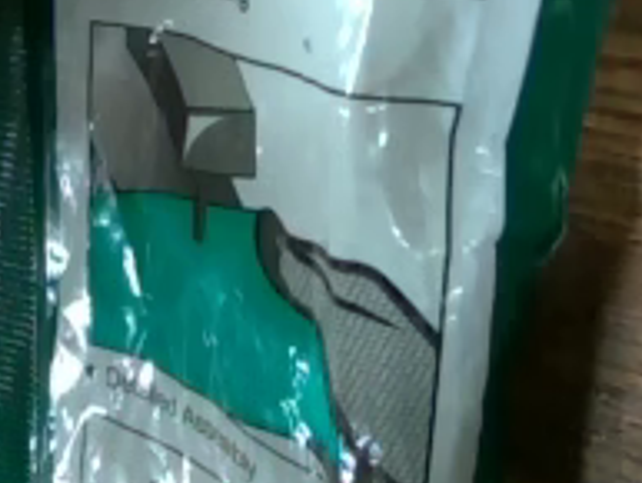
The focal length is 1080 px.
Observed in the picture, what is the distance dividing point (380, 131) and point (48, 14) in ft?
0.136

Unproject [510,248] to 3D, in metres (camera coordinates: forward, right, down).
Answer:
(0.086, 0.015, 0.000)

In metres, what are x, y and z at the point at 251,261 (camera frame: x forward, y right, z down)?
(0.096, -0.006, 0.002)

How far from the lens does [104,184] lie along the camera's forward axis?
0.106m

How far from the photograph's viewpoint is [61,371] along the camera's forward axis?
117mm

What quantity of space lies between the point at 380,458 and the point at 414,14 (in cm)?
3.8

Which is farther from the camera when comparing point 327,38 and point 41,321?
point 41,321

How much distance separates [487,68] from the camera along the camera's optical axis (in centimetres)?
8.0

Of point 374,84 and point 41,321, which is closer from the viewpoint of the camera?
point 374,84

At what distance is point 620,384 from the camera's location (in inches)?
4.15

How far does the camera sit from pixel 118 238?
0.351 ft

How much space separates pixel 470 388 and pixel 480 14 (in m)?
0.031

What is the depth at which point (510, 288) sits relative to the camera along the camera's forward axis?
88 mm

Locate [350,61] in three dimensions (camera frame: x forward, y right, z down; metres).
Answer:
(0.083, 0.002, -0.014)

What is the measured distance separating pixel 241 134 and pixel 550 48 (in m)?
0.028

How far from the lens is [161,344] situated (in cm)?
10.7

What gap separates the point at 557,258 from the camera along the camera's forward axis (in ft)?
0.345

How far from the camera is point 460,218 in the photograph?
85 millimetres

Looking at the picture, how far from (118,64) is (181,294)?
2.3 cm
